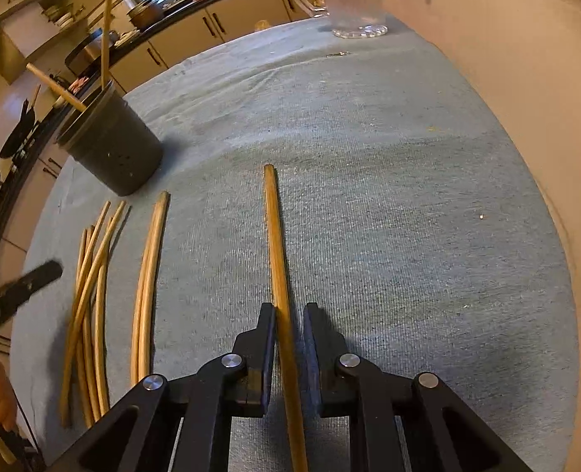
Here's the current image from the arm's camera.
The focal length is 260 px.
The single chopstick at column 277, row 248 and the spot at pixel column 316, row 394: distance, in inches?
3.5 inches or so.

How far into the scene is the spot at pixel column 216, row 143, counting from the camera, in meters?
I'd say 0.214 meters.

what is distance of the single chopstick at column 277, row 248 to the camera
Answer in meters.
Its depth is about 0.146 meters.

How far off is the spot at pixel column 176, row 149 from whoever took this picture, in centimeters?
23.2 centimeters or so.

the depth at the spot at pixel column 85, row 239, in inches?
About 8.7 inches.

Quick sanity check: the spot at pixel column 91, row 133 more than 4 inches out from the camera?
Yes.

